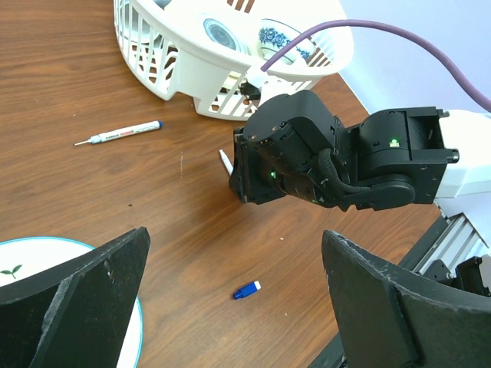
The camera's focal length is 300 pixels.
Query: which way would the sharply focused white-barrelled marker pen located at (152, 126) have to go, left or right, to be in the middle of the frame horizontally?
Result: right
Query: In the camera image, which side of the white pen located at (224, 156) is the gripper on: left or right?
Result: right
